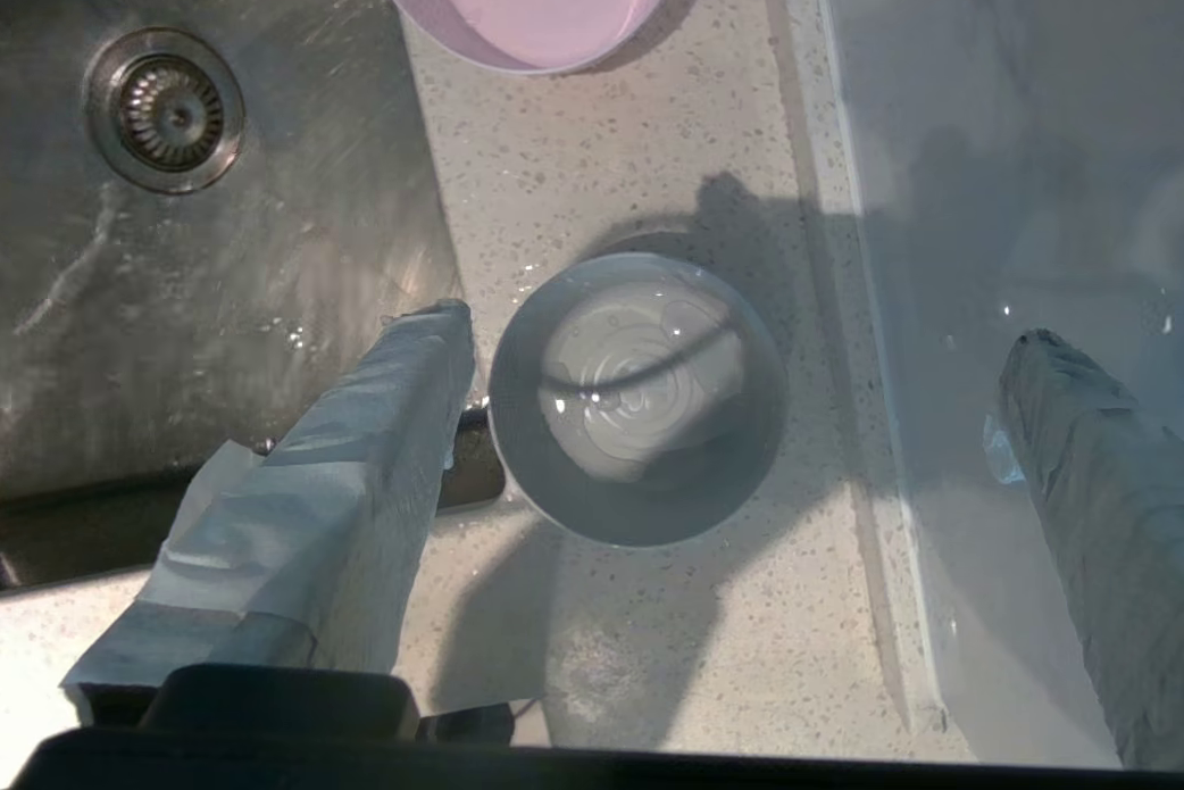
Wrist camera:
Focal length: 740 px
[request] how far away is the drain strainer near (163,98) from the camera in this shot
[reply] 54.7 cm, roughly.
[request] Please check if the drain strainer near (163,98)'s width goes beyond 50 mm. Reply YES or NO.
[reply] YES
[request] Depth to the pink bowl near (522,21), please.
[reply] 31.4 cm from the camera.
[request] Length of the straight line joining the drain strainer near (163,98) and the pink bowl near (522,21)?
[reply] Around 39.6 cm, point to point.
